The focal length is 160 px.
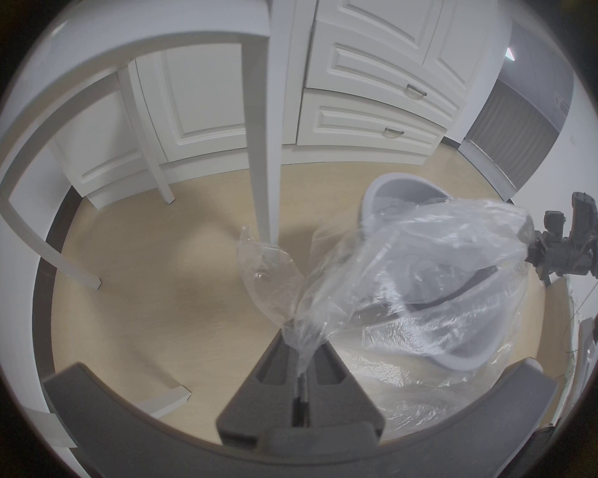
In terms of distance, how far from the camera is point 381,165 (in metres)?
0.65

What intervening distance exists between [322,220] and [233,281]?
27.0 cm

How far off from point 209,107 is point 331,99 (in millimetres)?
331

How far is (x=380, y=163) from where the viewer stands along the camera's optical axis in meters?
0.66

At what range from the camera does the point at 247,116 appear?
110 millimetres

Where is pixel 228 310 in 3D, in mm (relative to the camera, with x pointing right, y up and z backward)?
(-139, -139, -285)

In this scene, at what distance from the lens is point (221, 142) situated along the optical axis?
1.280 feet

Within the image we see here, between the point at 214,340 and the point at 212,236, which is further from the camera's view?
the point at 212,236

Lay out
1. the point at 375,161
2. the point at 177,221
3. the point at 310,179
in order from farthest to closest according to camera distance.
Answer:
the point at 375,161
the point at 310,179
the point at 177,221

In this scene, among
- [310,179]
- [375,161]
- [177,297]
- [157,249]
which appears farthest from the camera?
[375,161]

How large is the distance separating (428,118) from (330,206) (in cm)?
59.5

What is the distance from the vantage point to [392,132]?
1.622 feet

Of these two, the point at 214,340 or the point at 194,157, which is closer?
the point at 214,340

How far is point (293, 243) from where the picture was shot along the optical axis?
1.260 ft

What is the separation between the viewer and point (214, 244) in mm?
355

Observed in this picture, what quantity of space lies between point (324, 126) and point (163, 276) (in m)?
0.61

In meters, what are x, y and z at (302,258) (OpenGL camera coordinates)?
(0.007, -0.043, -0.366)

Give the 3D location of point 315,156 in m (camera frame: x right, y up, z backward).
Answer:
(0.058, 0.303, -0.552)

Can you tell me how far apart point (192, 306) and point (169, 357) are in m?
0.12

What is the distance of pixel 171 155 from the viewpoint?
1.163 feet

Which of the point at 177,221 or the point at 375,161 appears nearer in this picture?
the point at 177,221

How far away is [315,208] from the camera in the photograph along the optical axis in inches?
17.80

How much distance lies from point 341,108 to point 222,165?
41.5 centimetres
